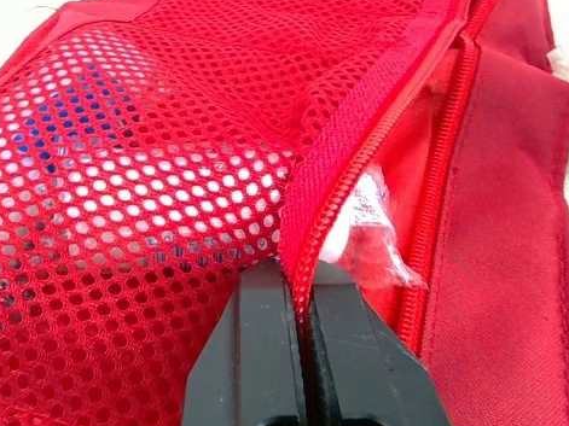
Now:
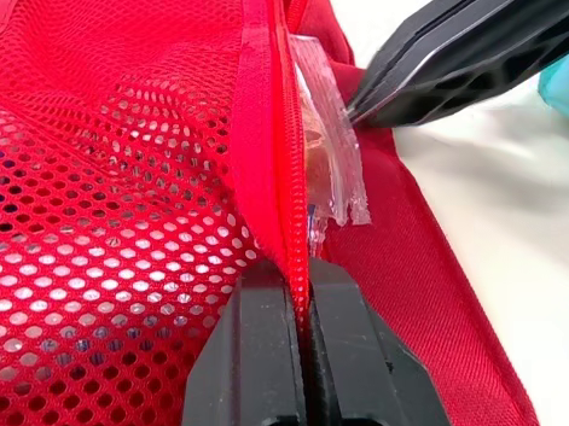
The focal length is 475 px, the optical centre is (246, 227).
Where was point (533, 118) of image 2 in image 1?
out of view
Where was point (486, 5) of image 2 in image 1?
out of view
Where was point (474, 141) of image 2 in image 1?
out of view
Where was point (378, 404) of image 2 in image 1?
on the gripper
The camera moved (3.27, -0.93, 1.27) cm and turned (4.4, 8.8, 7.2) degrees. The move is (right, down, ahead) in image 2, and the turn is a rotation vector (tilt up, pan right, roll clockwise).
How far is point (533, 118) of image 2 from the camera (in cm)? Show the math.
In image 1: out of view, so can't triangulate
Depth ≈ 18.0 cm
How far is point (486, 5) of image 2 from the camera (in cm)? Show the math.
In image 1: out of view, so can't triangulate
Depth ≈ 11.8 cm
